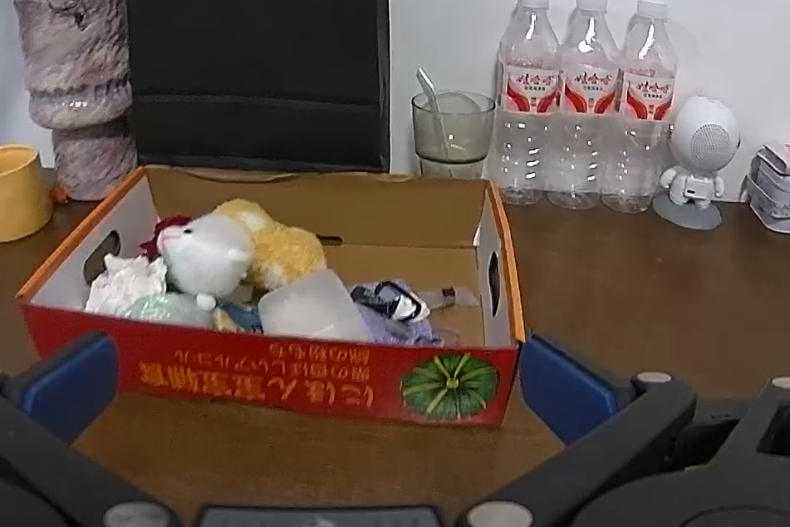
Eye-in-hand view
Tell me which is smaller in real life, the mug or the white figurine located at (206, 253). white figurine
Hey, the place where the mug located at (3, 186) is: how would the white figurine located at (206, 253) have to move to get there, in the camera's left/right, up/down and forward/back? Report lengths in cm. 24.6 to the left / 4.7 up / 15.8 forward
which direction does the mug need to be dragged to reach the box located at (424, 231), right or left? right
